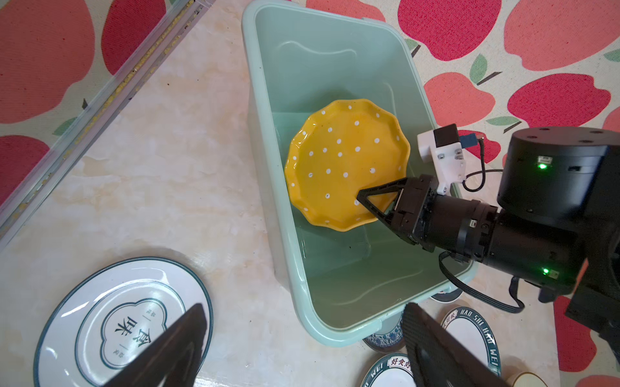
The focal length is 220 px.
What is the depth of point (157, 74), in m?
0.384
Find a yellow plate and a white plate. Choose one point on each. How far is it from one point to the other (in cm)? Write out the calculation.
Yellow plate: at (349, 149), depth ~ 33.3 cm
White plate: at (390, 371), depth ~ 38.8 cm
Gap in the image plane ~ 37.3 cm
Depth gap = 38.8 - 33.3 = 5.5 cm
Total distance = sqrt(gap in the image plane**2 + depth gap**2) = sqrt(37.3**2 + 5.5**2) = 37.7 cm
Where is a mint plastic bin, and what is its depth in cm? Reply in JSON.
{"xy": [319, 57], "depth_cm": 34.4}
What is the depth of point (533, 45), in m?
0.428
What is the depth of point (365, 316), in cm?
21.1
